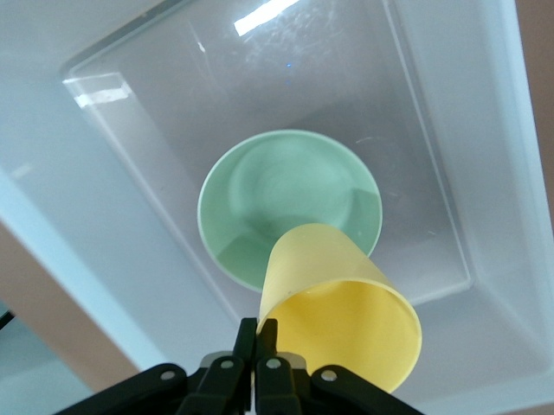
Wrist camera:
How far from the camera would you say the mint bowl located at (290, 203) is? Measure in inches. 10.4 in.
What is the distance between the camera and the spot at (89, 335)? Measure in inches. 13.4 in.
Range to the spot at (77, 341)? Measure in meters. 0.345 m.
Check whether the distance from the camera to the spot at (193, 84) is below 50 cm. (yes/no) Yes.
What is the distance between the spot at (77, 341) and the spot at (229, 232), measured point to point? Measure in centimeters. 22.5 cm.
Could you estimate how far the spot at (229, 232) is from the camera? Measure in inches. 10.3 in.
